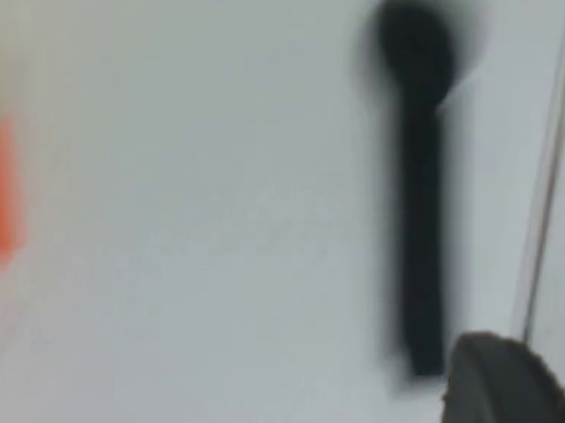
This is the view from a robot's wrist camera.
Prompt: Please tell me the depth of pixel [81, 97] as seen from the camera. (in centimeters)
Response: 31.8 cm

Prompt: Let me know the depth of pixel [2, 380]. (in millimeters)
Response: 313 mm

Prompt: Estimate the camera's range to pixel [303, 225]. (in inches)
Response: 13.9 in

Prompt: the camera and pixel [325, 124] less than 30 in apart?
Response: Yes

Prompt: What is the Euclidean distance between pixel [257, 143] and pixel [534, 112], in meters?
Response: 0.134 m

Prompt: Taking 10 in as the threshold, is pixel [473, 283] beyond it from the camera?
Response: Yes

